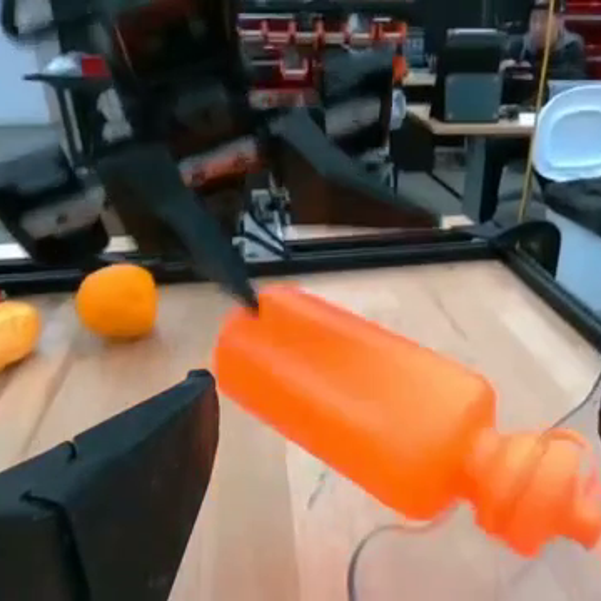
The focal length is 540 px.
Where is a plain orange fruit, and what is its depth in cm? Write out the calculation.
Pixel: (116, 299)
Endpoints: (116, 266), (116, 338)
Size in pixels = 338 - 266 = 72 px
True size ≈ 6.9 cm
Depth = focal length · true size / size in pixels = 540 · 6.9 / 72 = 51.8 cm
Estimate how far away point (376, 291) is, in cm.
63.2
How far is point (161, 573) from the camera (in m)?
0.081
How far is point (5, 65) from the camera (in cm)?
413.9
